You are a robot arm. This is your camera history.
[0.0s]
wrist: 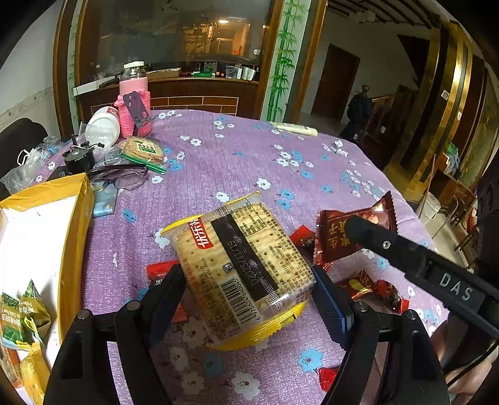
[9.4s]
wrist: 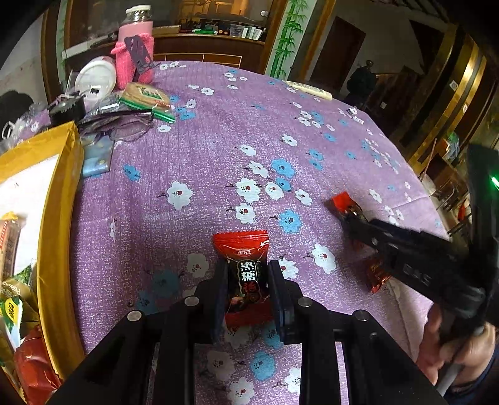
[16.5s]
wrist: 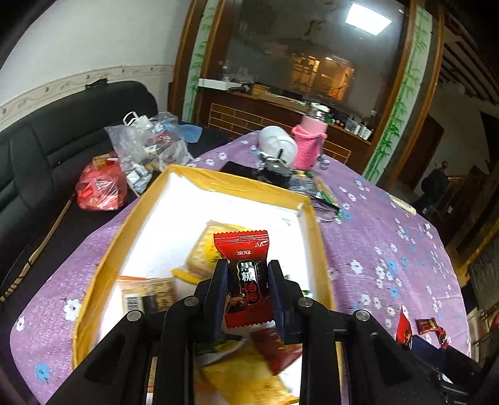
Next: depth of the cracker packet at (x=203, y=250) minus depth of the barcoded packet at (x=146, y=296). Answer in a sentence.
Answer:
Subtracting the depth of the barcoded packet at (x=146, y=296) from that of the cracker packet at (x=203, y=250) gives 5.7 centimetres.
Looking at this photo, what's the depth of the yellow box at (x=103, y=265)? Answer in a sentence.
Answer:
The distance from the camera to the yellow box at (x=103, y=265) is 14.1 centimetres.
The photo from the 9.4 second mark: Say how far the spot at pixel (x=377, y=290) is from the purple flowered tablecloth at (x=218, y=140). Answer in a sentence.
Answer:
Measured in 3D, the distance from the spot at pixel (x=377, y=290) to the purple flowered tablecloth at (x=218, y=140) is 23.8 centimetres.
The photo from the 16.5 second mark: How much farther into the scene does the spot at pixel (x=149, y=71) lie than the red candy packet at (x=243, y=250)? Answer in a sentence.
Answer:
With the red candy packet at (x=243, y=250) set to zero depth, the spot at pixel (x=149, y=71) sits at 92.5 centimetres.
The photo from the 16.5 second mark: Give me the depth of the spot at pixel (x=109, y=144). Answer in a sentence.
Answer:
The distance between the lens and the spot at pixel (x=109, y=144) is 76.9 centimetres.
